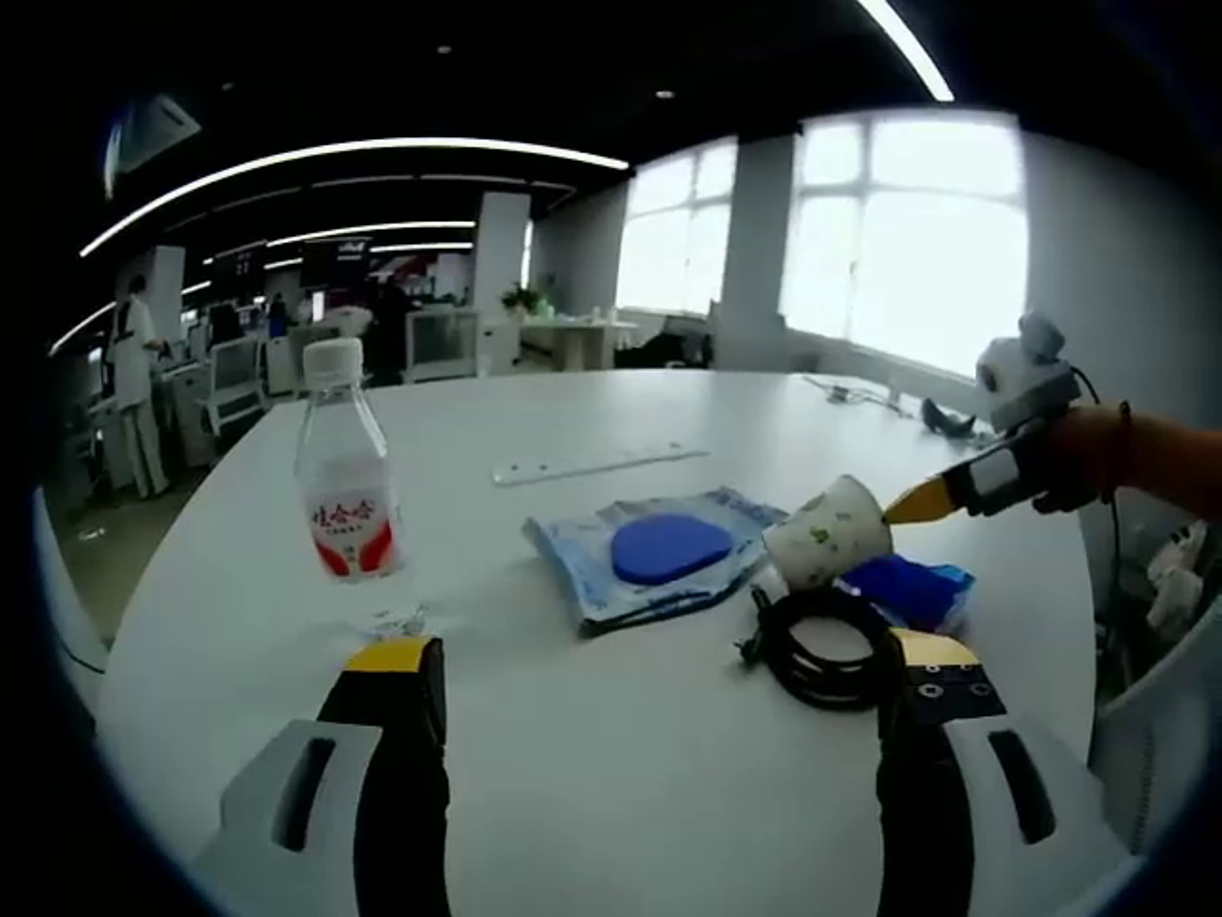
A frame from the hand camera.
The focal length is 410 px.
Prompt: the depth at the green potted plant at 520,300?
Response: 319.9 centimetres

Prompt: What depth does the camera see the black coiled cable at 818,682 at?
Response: 19.8 centimetres

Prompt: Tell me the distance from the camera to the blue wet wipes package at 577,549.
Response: 30.2 centimetres

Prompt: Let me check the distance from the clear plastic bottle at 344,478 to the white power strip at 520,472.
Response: 29.9 centimetres

